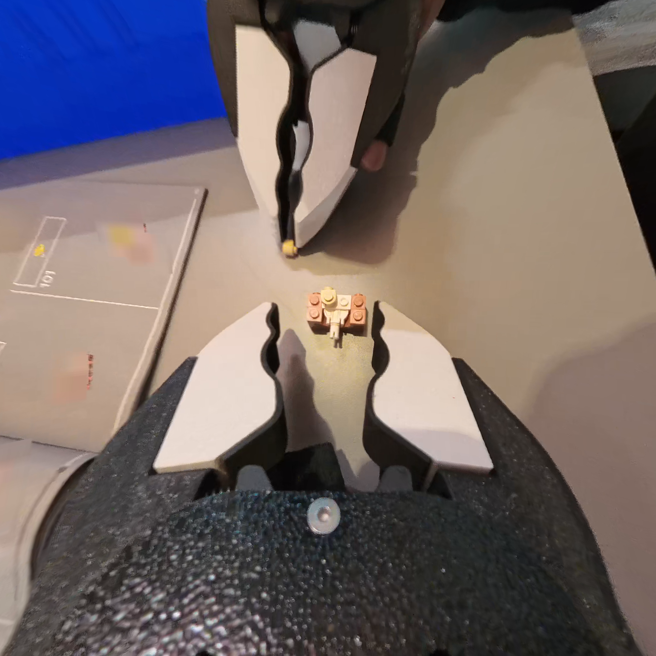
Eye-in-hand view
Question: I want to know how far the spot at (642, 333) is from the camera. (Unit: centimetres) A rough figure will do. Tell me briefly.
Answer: 15 cm.

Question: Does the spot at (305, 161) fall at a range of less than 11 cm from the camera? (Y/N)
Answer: N

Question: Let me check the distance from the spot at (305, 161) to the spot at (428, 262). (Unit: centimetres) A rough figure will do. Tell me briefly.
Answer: I get 9 cm.

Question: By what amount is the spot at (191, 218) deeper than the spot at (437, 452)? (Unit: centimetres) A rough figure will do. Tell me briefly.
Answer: 13 cm.

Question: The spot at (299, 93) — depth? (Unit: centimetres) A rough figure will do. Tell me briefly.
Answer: Approximately 14 cm.

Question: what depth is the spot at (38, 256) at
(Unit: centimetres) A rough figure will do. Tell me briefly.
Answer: Maybe 20 cm.

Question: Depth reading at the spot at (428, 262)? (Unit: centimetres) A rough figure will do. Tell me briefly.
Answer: Estimated at 17 cm.

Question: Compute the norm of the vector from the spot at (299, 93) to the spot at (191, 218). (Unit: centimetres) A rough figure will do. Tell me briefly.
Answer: approx 11 cm

